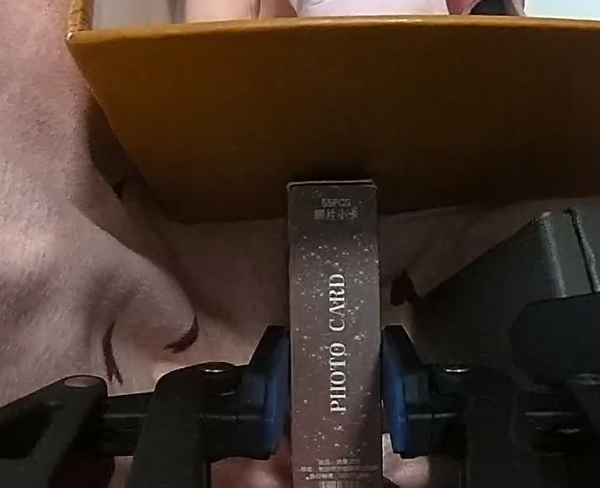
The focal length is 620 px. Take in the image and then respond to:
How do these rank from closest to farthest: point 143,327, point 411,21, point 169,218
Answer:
point 411,21
point 143,327
point 169,218

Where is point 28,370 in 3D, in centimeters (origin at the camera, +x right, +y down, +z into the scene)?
(-5.4, 2.6, 11.3)

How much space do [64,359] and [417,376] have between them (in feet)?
0.24

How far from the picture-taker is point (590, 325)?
4.25 inches

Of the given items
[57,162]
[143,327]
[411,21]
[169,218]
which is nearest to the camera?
[411,21]

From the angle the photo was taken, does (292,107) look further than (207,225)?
No

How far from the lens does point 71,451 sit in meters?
0.08

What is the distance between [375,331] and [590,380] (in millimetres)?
62

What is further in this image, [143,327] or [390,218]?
[390,218]

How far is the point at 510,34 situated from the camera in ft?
0.36

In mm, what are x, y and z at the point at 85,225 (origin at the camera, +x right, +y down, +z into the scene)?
(-48, -4, 133)

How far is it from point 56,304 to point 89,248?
1.6 cm

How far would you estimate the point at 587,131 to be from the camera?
15.7 cm

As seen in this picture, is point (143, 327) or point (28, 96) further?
point (143, 327)

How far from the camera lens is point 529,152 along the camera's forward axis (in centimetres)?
17.0

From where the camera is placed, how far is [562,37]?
11.0 cm

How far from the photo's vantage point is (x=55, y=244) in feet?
0.39

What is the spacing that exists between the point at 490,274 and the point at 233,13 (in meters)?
0.12

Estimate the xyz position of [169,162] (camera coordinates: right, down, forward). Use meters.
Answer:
(-0.035, -0.021, 0.160)

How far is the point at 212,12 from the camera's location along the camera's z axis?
201 mm

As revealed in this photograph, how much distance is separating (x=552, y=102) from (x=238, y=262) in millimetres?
114

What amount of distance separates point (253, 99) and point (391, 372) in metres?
0.07

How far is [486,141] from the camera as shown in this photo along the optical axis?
0.16m
